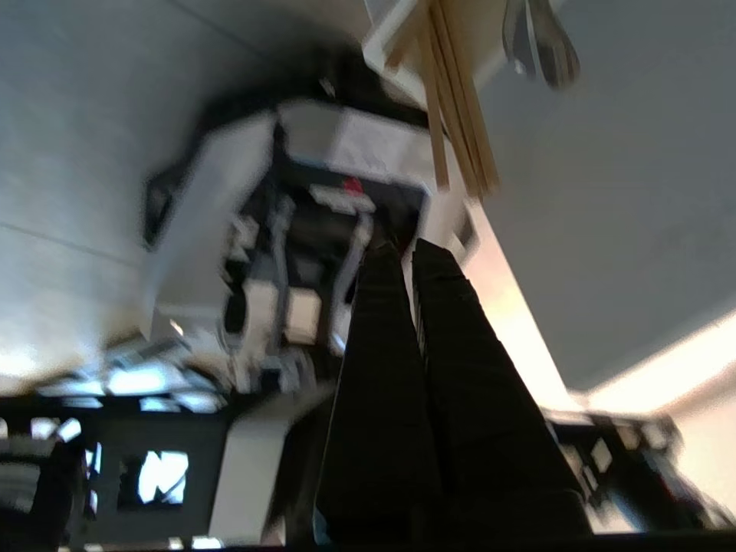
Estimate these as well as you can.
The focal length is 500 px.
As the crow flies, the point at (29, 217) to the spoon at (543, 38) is one hundred ten centimetres.
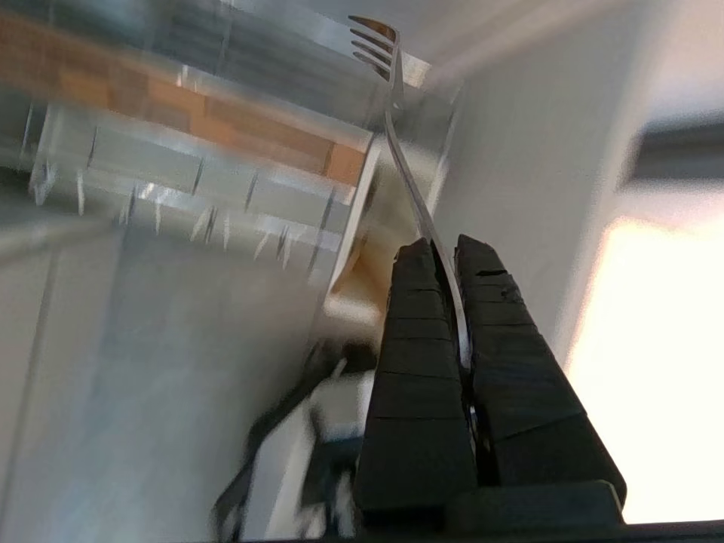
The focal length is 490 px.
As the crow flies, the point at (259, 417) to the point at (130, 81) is seventy-three centimetres.
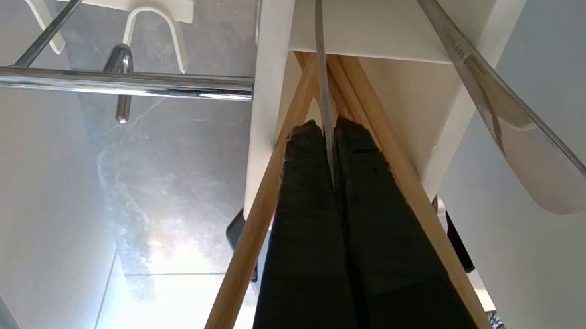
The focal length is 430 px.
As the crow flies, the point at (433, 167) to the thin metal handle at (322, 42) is seven centimetres.
